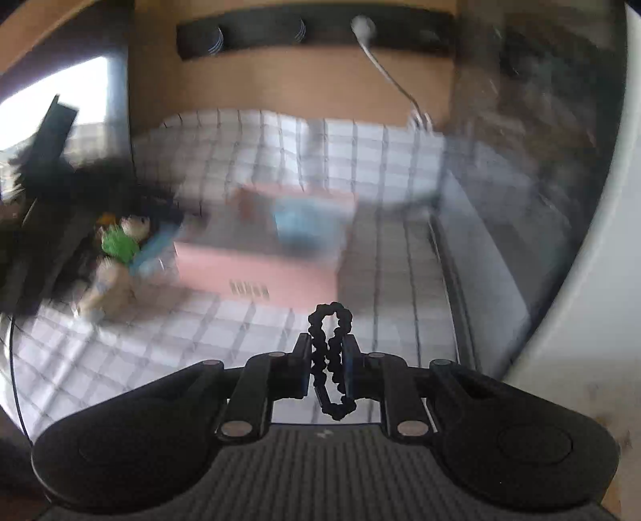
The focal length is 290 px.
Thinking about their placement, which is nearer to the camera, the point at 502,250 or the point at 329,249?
the point at 502,250

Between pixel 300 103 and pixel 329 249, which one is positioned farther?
pixel 300 103

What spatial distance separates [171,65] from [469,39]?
0.548 metres

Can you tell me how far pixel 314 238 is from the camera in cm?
39.3

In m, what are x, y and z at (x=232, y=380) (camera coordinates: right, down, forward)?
(-0.029, 0.031, 0.082)

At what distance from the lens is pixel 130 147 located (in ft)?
1.391

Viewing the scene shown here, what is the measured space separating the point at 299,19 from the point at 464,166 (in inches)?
13.81

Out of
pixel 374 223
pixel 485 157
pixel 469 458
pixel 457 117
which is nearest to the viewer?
pixel 469 458

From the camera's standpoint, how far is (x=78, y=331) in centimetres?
29.3

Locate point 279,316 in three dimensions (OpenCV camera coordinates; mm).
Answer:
(-57, 49, 338)

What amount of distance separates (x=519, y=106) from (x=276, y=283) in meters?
0.302

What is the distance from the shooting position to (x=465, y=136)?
0.327m

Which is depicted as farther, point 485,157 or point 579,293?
point 485,157

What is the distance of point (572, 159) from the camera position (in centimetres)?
13.2

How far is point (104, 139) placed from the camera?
41.7cm

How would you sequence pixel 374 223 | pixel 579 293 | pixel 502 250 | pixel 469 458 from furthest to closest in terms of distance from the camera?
pixel 374 223 > pixel 502 250 > pixel 579 293 > pixel 469 458

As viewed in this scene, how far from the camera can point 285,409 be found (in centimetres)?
24.6

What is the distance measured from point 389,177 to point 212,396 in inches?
17.93

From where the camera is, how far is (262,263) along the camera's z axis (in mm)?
322

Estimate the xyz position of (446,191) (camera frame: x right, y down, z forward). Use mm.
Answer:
(166, -116, 405)

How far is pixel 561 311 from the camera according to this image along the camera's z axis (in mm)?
134

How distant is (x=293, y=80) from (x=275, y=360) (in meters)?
0.509

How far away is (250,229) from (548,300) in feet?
1.381
